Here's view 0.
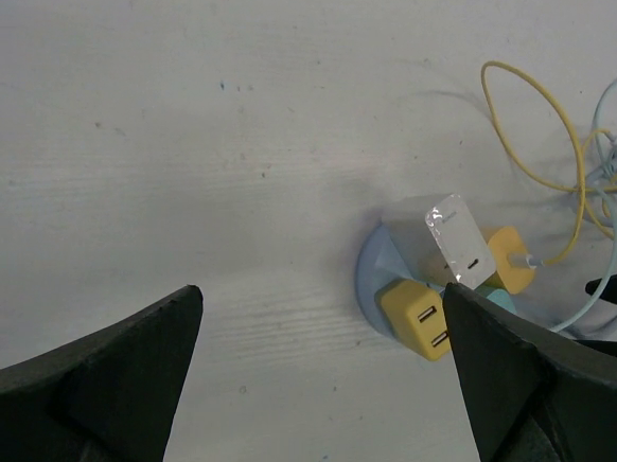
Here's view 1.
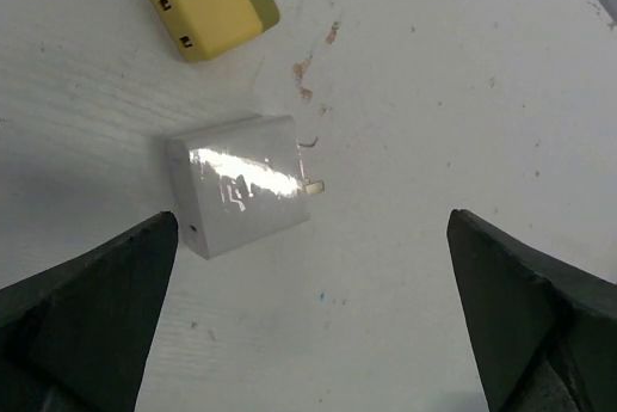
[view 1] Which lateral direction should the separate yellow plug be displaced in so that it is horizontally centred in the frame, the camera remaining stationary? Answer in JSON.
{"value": "right"}
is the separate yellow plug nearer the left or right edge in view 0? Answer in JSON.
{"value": "right"}
